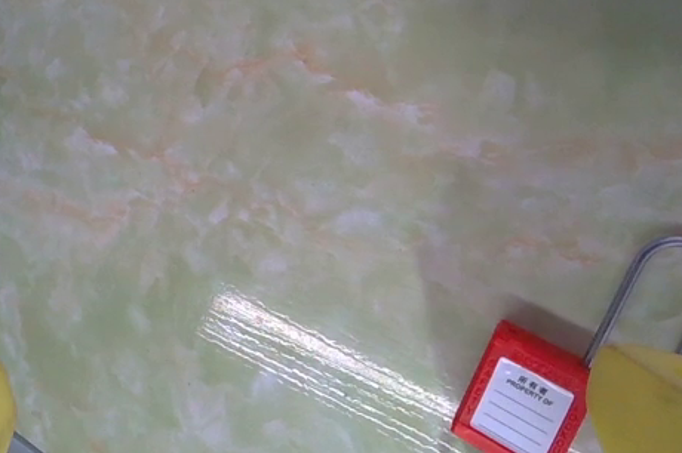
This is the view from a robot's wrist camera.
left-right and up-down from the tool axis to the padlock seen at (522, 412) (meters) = 0.08 right, then 0.10 down
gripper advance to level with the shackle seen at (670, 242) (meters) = 0.10
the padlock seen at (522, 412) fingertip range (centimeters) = 16
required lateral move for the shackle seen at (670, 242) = right
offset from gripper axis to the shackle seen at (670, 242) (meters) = 0.14 right, then 0.04 down
